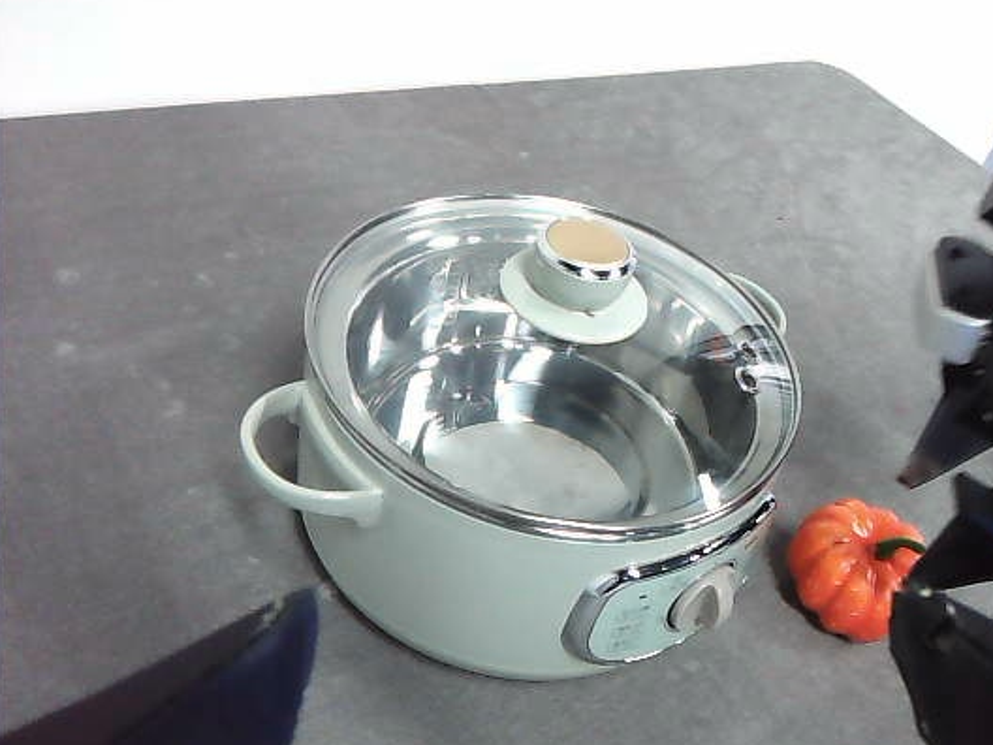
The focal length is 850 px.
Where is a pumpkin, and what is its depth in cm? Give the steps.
Pixel: (851, 555)
Endpoints: (822, 623), (875, 507)
Size in the image = √((875 - 822)² + (623 - 507)²) = 128 px
Physical size ≈ 7.6 cm
Distance = focal length · physical size / size in the image = 850 · 7.6 / 128 = 50.5 cm
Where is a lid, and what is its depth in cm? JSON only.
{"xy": [580, 409], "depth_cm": 54.5}
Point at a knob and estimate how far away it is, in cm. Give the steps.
Pixel: (704, 602)
Endpoints: (668, 621), (739, 586)
Size in the image = √((739 - 668)² + (621 - 586)²) = 79 px
Physical size ≈ 3.8 cm
Distance = focal length · physical size / size in the image = 850 · 3.8 / 79 = 40.9 cm
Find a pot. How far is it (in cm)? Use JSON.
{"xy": [542, 405], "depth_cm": 54.8}
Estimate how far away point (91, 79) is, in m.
0.68
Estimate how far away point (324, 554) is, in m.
0.42
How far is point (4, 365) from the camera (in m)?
0.50
